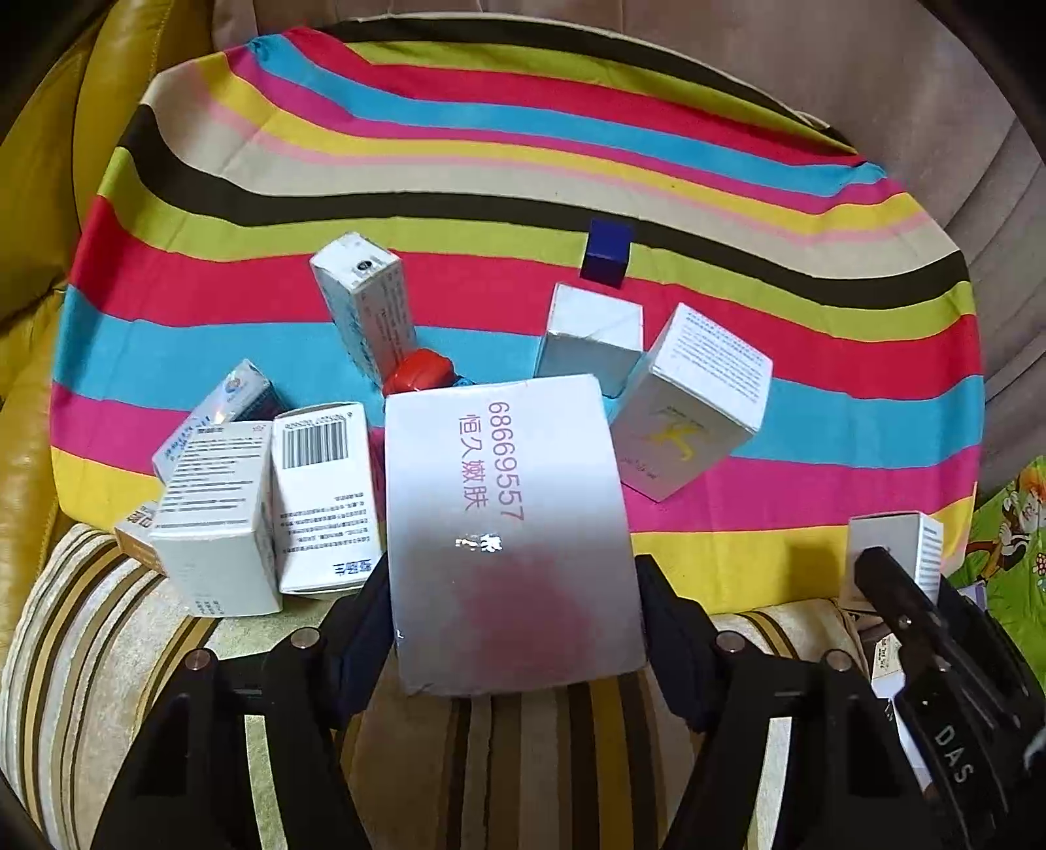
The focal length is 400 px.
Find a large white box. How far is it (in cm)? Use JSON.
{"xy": [510, 524], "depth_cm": 10.2}
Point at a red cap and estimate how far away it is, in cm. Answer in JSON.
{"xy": [419, 373], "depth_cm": 16.0}
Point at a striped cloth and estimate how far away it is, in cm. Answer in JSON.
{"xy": [523, 170], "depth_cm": 30.2}
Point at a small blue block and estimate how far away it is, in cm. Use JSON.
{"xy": [608, 252], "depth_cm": 22.4}
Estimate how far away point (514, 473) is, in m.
0.107
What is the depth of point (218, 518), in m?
0.096
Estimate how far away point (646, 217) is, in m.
0.292
